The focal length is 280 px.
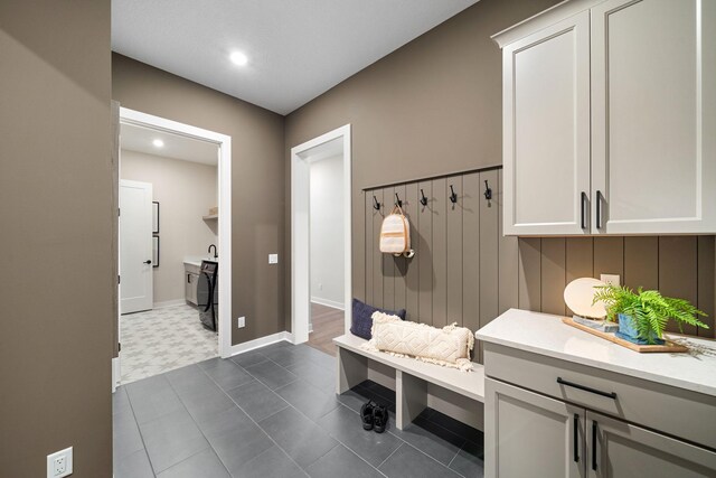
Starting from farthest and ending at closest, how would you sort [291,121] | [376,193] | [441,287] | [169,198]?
[169,198] → [291,121] → [376,193] → [441,287]

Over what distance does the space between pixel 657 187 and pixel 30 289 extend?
2535 millimetres

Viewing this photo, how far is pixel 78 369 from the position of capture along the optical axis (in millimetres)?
1215

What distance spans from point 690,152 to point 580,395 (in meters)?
0.99

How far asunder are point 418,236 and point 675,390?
1.47m

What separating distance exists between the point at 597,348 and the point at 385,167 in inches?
71.8

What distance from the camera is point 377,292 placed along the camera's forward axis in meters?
2.44

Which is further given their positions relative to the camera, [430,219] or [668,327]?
[430,219]

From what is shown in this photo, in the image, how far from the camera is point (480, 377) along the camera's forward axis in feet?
5.34

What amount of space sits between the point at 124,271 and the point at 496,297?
5.61 meters

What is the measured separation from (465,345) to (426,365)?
0.95 ft

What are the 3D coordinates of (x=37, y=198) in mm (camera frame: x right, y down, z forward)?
(-1311, -165, 1130)

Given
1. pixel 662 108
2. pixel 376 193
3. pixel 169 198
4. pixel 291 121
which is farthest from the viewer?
pixel 169 198

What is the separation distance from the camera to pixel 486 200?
179 cm

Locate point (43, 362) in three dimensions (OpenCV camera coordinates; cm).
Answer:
(-130, 51, 114)

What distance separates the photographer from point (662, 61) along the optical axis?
3.53 feet

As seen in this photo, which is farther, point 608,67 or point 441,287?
point 441,287

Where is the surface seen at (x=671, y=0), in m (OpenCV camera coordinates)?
(1.21, -0.92, 1.06)

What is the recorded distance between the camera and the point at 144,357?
9.69 ft

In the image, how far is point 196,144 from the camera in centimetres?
443

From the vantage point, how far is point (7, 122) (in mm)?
1069

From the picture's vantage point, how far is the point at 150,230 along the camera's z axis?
4965 millimetres
